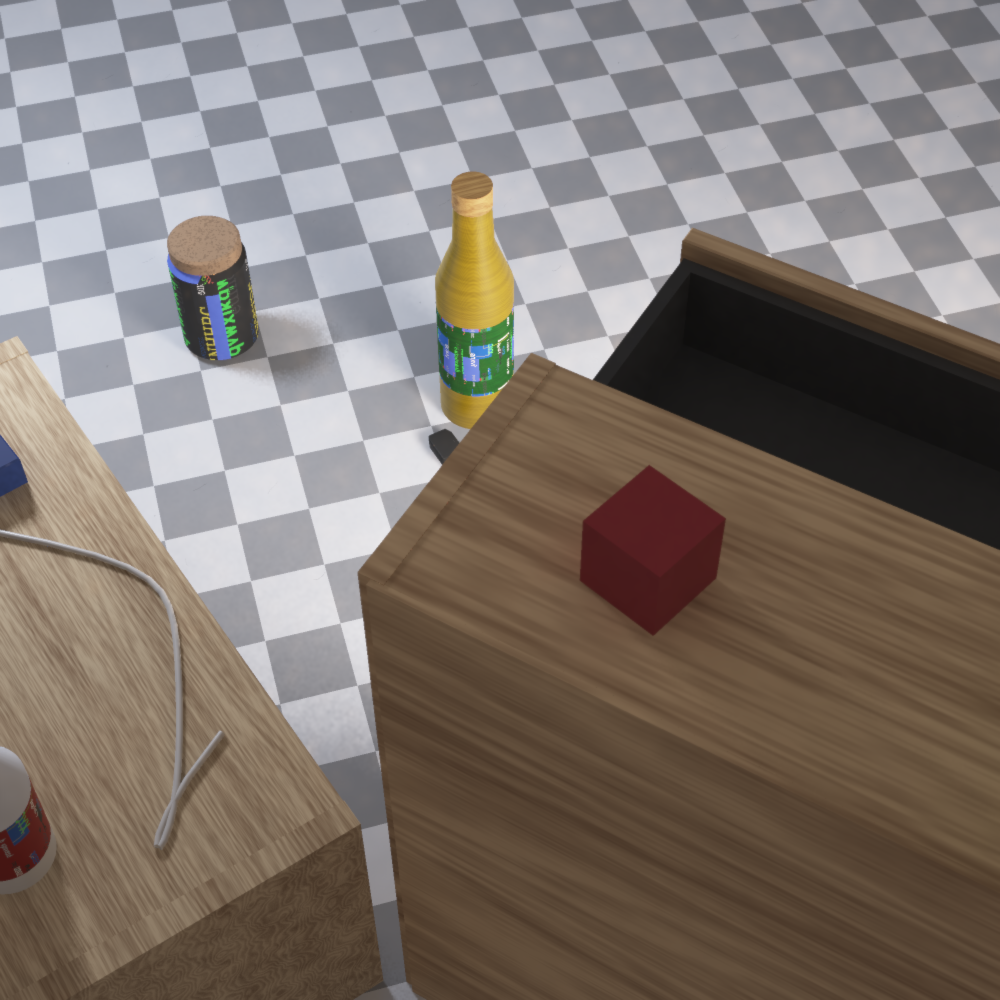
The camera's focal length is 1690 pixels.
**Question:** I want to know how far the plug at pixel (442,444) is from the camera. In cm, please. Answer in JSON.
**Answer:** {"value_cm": 135}

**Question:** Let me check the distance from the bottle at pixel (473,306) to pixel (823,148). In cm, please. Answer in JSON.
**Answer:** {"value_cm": 50}

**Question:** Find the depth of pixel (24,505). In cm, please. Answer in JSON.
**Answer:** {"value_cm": 106}

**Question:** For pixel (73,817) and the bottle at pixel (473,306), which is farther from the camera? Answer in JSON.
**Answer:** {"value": "bottle at pixel (473,306)"}

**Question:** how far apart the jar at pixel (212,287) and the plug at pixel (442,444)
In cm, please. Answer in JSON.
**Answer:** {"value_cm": 22}

